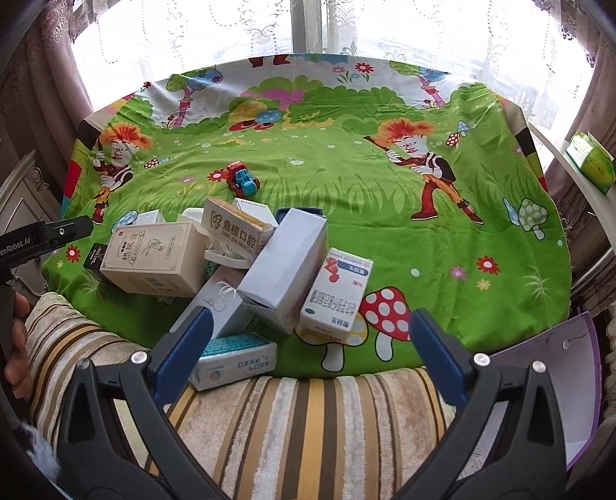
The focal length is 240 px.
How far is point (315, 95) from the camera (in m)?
0.456
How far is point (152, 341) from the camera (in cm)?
18.8
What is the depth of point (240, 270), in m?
0.199
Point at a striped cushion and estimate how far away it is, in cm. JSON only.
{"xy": [343, 438], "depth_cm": 9.9}
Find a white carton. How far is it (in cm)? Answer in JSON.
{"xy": [332, 302], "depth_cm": 17.6}
